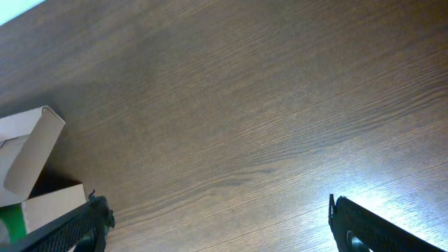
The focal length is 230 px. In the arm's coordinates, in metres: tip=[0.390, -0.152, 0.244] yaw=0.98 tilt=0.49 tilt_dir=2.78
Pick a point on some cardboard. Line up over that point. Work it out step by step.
Cardboard: at (21, 127)
Spot straight below the gripper: (242, 155)
Offset right in the picture ≈ -0.374 m
Offset up in the picture ≈ 0.043 m
Picture right, in the arm's axes = (cos(yaw), sin(yaw)) = (cos(0.98), sin(0.98)) = (0.557, 0.830)
Picture up, in the arm's axes = (-sin(yaw), cos(yaw)) = (-0.830, 0.557)
Move = offset right * picture right + offset up * picture up = -0.374 * (0.557, 0.830) + 0.043 * (-0.830, 0.557) = (-0.244, -0.286) m
Target = tip + move = (0.390, -0.152) + (-0.244, -0.286) = (0.146, -0.438) m
Length of the move = sqrt((-0.244)^2 + (-0.286)^2) = 0.376 m
Lined up before the move (within 0.02 m)? 0.376 >= 0.02, so no
